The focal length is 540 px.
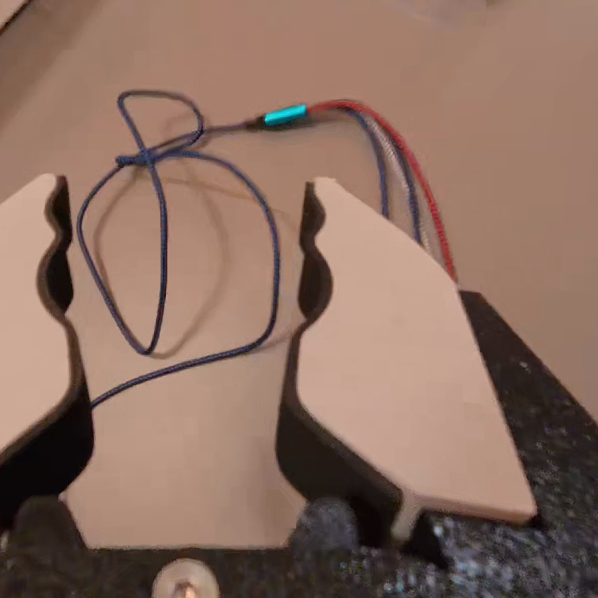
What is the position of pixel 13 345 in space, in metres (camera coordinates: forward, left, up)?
(0.074, 0.042, -0.007)

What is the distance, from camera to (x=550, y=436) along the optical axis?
78 mm

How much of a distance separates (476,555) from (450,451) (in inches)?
0.47

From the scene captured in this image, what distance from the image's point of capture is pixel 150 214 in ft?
1.065

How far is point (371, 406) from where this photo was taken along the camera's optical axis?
0.077 meters

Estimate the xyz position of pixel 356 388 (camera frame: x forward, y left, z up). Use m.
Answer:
(0.078, -0.007, -0.011)

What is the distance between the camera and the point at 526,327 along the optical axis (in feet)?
1.008

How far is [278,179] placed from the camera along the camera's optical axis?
32.8cm

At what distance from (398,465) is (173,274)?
0.863ft

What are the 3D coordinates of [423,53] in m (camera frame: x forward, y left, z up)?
(0.344, -0.075, 0.156)

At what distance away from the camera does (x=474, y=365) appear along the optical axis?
0.280 feet

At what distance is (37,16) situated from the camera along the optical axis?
0.362 meters

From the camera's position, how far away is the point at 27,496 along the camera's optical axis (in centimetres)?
6.6

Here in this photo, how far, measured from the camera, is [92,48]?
35.4cm
